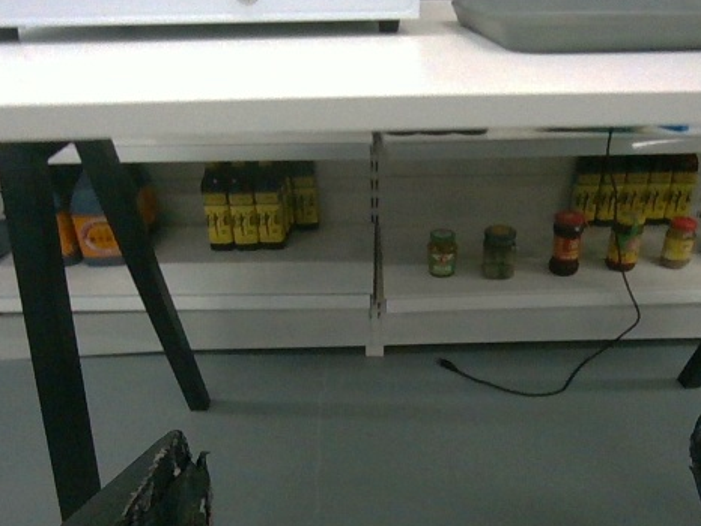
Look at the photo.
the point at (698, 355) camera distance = 119.6 cm
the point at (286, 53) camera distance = 49.0 cm
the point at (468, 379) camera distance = 130.7 cm
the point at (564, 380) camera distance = 128.9 cm
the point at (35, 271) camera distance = 64.1 cm
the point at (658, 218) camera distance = 155.3 cm
